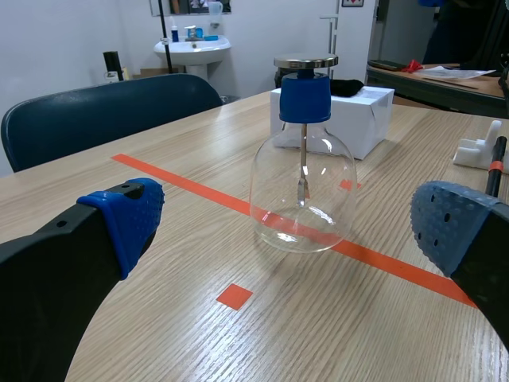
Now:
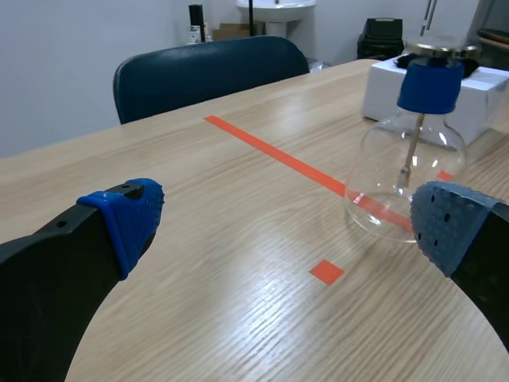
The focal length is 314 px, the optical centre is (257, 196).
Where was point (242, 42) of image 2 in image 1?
[151, 81]
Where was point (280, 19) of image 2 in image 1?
[199, 62]
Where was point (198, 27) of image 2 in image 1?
[115, 73]
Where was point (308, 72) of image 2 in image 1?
[220, 105]
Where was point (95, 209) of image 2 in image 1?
on the gripper
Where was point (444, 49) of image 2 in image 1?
[308, 61]
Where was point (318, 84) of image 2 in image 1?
[229, 116]
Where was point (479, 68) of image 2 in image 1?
[364, 87]
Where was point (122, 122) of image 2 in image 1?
[15, 171]
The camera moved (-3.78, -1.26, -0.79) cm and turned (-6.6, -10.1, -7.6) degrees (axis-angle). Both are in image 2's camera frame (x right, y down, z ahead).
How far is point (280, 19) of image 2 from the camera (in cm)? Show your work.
In image 1: (199, 62)
Lens distortion: small
Without the rotation = (199, 62) rotated by (6.6, 10.1, 7.6) degrees = (275, 16)
Parallax in x = 275 - 280 = -5 px, too small to triangulate
Estimated depth ≈ 204.8 cm
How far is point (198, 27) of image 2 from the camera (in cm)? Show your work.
In image 1: (115, 73)
Lens distortion: small
Without the rotation = (115, 73) rotated by (6.6, 10.1, 7.6) degrees = (191, 23)
Parallax in x = 191 - 198 = -7 px, too small to triangulate
Estimated depth ≈ 160.3 cm
